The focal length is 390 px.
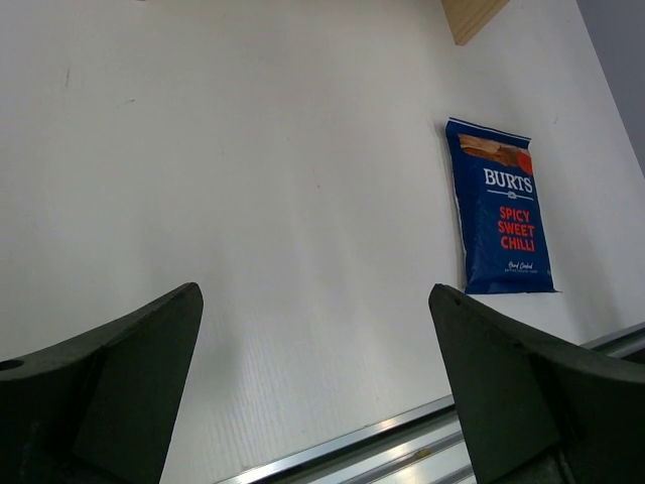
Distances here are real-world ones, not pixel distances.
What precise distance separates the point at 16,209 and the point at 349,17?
37.7 centimetres

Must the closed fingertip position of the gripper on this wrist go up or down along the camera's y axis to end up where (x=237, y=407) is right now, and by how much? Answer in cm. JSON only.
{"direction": "down", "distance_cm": 10.0}

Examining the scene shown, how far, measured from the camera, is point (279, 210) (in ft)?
1.128

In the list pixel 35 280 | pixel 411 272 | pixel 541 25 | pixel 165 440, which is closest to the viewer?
pixel 165 440

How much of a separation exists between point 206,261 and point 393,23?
368 millimetres

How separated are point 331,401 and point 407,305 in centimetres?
11.5

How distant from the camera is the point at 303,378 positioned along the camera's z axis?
12.35 inches

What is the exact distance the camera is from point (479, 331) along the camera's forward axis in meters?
0.108

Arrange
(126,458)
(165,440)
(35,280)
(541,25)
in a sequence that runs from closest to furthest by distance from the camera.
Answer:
1. (126,458)
2. (165,440)
3. (35,280)
4. (541,25)

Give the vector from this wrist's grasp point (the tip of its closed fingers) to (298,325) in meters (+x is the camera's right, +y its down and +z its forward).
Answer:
(-0.019, 0.046, 0.174)

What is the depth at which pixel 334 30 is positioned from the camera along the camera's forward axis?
0.427 m

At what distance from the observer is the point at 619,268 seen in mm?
524

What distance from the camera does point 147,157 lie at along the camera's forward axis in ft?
1.016

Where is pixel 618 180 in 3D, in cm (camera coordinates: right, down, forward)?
(43.9, -9.7, 58.0)

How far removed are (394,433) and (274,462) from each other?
0.106 metres

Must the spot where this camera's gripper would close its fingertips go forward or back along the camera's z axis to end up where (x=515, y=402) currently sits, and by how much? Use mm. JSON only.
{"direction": "back", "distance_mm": 61}

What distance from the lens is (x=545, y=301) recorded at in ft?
1.473

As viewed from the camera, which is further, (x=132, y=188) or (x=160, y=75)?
(x=160, y=75)

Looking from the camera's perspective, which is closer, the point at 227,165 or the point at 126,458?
the point at 126,458

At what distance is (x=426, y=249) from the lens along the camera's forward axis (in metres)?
0.397

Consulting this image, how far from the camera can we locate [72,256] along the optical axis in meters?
0.271

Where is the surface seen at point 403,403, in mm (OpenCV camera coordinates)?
(70, 139, 343)

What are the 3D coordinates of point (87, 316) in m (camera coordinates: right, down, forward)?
(-0.161, 0.048, 0.265)

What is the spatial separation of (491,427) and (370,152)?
33.2cm

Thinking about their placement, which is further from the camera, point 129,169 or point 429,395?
point 429,395

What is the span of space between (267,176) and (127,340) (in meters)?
0.268

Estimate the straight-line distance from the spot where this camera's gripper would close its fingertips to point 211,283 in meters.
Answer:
0.177
